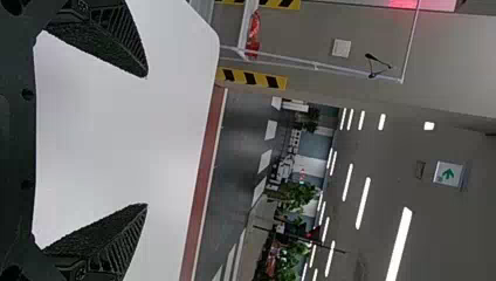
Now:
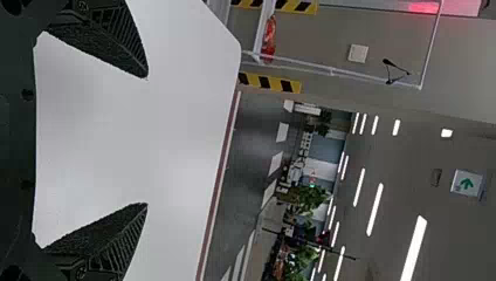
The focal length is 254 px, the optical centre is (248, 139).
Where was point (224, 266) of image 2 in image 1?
[215, 266]
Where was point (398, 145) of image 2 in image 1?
[383, 140]
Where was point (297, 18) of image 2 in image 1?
[281, 13]
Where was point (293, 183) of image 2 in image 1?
[282, 180]
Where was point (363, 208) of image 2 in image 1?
[351, 203]
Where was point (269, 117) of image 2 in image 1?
[258, 115]
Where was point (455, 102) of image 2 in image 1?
[435, 95]
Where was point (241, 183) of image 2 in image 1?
[231, 181]
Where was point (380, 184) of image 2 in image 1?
[368, 178]
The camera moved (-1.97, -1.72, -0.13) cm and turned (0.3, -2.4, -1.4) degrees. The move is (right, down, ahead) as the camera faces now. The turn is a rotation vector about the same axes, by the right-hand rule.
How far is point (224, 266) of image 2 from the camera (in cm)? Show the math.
Match in image 1: (215, 266)
Lens distortion: small
With the camera's turn undone = (215, 266) rotated by (-0.3, 2.4, 1.4) degrees = (223, 266)
Shift in x = 223 - 224 = -1 px, too small to triangulate
Depth ≈ 438.4 cm
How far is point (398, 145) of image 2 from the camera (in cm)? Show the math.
Match in image 1: (383, 140)
Lens distortion: small
With the camera's turn undone = (383, 140) rotated by (-0.3, 2.4, 1.4) degrees = (397, 145)
Shift in x = 397 - 398 = -1 px, too small to triangulate
Depth ≈ 543.8 cm
